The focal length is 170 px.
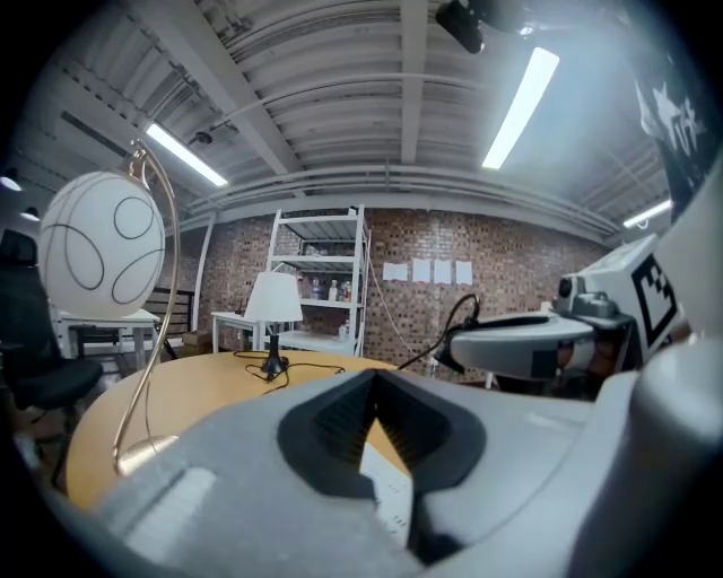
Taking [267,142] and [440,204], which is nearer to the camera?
[267,142]

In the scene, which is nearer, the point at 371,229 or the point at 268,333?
the point at 268,333

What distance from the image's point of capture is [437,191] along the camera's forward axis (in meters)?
1.92

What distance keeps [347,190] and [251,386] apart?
2.25 meters

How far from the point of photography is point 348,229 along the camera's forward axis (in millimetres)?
1692

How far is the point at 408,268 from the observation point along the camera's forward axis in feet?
6.16

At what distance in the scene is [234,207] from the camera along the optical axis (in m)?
2.26

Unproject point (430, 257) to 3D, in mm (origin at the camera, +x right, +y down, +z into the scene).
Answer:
(736, -330, 1860)

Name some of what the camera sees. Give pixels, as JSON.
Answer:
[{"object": "strip", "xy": [383, 491]}]

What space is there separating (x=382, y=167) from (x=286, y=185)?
3.911 ft

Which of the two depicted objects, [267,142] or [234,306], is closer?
[267,142]

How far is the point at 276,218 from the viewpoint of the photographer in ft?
4.97

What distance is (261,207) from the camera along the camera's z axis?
2178 mm

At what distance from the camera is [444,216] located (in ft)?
6.21

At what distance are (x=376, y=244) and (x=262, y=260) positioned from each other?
152.8cm

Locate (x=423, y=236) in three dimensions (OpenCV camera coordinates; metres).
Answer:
(0.660, -0.591, 1.893)

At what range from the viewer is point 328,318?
1.89 m

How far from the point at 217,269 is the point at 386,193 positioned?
9.012 ft
